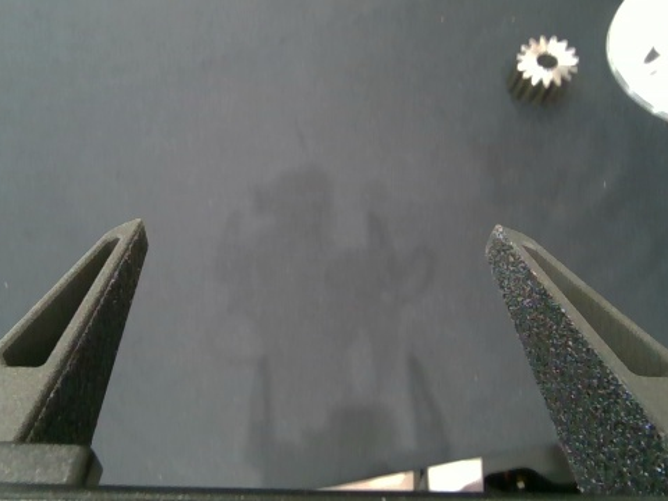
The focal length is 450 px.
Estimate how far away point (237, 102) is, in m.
0.384
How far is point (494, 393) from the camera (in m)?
0.295
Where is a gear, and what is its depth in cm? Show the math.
Position in the image: (544, 71)
Edge pixels: (518, 61), (569, 79)
Size in the image = √((569 - 518)² + (79 - 61)²) = 54 px
Real size ≈ 3.8 cm
Depth = focal length × real size / size in the image = 450 × 3.8 / 54 = 31.7 cm
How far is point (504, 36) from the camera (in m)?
0.365
